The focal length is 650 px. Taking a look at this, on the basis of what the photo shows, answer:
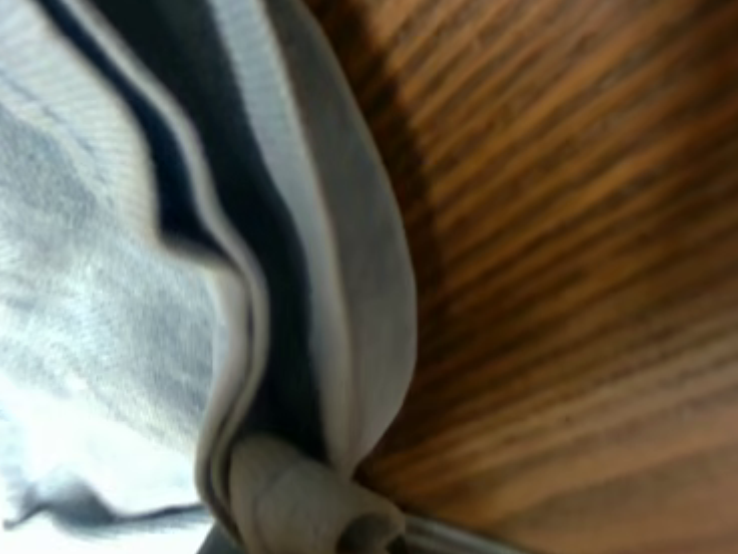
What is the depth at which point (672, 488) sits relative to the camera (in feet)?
0.261

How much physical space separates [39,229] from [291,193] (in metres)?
0.033

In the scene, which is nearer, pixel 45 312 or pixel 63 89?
pixel 63 89

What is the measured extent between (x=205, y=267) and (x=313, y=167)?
0.018 metres

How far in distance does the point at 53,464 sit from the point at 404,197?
3.61 inches

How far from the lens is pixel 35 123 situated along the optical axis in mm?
65

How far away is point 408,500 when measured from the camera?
0.097 meters

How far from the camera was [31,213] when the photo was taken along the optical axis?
0.071 metres

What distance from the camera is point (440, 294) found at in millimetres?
70

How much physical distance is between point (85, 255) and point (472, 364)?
4.7cm

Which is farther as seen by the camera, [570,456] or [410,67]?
[570,456]

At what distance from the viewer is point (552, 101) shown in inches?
2.11

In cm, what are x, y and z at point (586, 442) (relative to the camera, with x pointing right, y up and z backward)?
(2.5, -1.9, -7.9)

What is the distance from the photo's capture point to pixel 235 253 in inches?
2.60

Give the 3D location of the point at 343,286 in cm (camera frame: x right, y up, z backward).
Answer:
(-0.3, -0.1, -6.7)

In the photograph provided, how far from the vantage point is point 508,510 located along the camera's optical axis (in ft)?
0.302

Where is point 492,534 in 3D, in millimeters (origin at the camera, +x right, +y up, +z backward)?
(18, -37, -97)

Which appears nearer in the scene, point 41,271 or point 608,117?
point 608,117

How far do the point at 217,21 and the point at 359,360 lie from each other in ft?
0.124

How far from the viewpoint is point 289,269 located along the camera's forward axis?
0.219ft

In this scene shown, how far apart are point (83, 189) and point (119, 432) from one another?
0.143 ft
